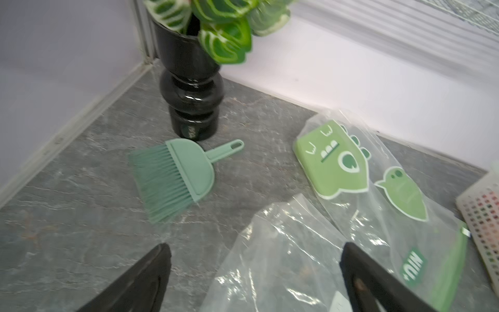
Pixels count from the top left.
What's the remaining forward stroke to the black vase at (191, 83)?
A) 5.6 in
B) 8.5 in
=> B)
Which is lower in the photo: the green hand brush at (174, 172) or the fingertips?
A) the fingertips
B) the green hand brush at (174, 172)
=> A)
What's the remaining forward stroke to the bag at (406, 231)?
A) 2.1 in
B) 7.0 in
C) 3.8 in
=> B)
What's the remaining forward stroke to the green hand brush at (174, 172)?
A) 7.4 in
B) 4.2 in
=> A)
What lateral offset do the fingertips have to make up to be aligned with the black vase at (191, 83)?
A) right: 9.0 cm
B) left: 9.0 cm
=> B)
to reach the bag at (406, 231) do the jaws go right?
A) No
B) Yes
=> B)
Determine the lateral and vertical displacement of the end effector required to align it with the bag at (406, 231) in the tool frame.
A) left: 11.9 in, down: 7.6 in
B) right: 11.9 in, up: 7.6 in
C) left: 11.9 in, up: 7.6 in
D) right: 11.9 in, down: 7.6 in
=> D)
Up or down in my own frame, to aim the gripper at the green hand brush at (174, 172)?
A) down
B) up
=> A)
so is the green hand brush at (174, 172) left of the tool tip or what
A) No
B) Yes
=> B)
